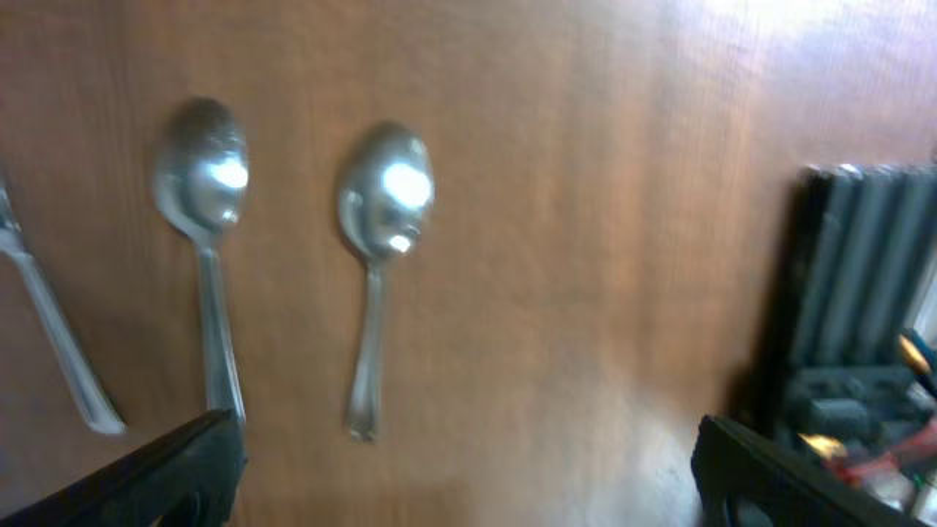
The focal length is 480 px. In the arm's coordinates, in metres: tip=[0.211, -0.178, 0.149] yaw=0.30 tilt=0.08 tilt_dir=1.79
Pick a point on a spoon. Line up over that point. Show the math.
Spoon: pixel (385, 192)
Going straight down, the gripper lands at: (464, 222)
Gap right in the image ~ -0.040 m
Gap up in the image ~ 0.016 m
Image right, in the arm's axes = (cos(yaw), sin(yaw)) = (cos(0.30), sin(0.30)) = (0.955, 0.296)
Image up, in the arm's axes = (-sin(yaw), cos(yaw)) = (-0.296, 0.955)
Move = gap right * image right + gap up * image up = -0.040 * (0.955, 0.296) + 0.016 * (-0.296, 0.955) = (-0.043, 0.003) m
Target = tip + move = (0.211, -0.178) + (-0.043, 0.003) = (0.168, -0.175) m
Length of the move = sqrt((-0.043)**2 + 0.003**2) = 0.043 m
Already lined up (within 0.02 m)? 0.043 >= 0.02, so no
